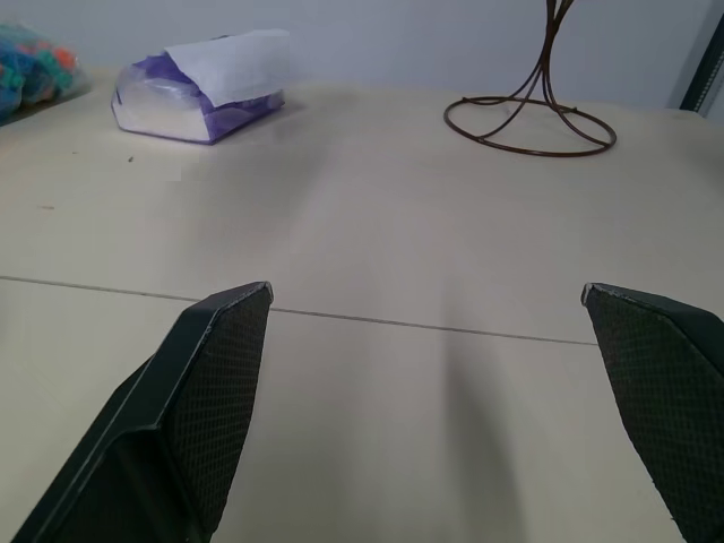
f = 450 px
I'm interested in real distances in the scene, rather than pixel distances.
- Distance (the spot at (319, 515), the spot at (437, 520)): 4 cm.
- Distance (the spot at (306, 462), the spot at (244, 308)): 9 cm.
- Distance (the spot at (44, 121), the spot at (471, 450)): 49 cm.
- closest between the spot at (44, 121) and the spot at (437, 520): The spot at (437, 520).
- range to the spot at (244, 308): 9 cm.
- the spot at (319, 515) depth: 14 cm.
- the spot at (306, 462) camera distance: 15 cm.
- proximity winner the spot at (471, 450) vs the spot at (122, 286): The spot at (471, 450).
